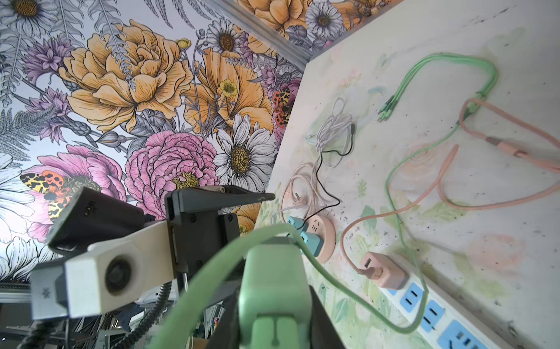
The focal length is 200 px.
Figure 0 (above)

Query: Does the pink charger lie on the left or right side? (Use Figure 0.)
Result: right
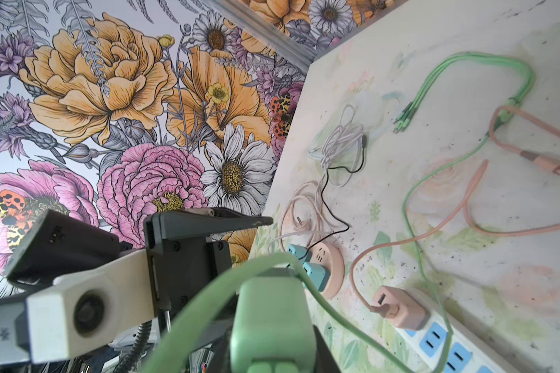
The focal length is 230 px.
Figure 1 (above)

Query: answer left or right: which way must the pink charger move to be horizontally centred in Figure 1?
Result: left
